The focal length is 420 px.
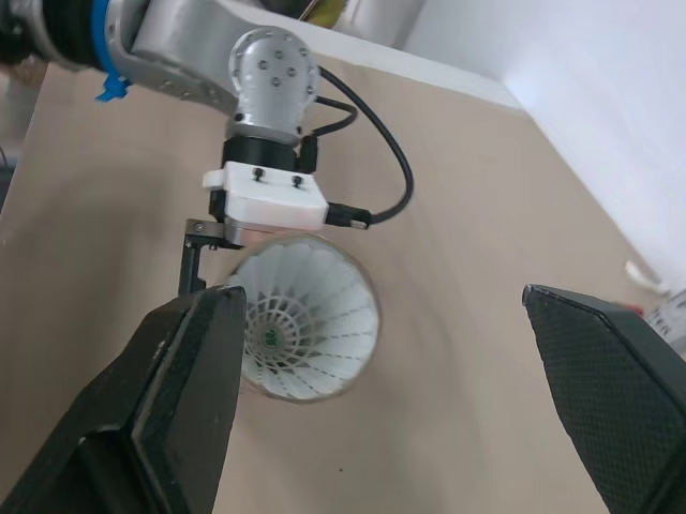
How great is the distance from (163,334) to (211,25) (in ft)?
0.707

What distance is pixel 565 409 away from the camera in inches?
3.40

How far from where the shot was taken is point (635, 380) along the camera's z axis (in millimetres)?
65

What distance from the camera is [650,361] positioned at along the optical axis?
6.4 centimetres

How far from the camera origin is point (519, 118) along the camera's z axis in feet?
2.540

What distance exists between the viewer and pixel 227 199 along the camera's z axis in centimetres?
19.9

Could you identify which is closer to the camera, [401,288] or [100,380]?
[100,380]

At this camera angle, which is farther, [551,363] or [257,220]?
[257,220]

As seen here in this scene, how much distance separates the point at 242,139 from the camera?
23.7 cm

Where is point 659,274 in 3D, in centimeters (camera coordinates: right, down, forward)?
(46.4, 2.5, 61.3)

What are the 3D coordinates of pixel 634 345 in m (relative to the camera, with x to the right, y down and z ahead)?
(0.047, 0.014, 0.067)

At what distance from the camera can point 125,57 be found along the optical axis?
230 mm

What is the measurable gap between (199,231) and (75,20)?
0.442ft

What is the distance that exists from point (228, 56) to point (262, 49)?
0.019 meters

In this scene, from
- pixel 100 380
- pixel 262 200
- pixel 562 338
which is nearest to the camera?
pixel 100 380

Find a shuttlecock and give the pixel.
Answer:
(300, 320)

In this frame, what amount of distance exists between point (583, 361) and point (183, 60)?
0.234 metres

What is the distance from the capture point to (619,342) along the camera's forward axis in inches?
2.73
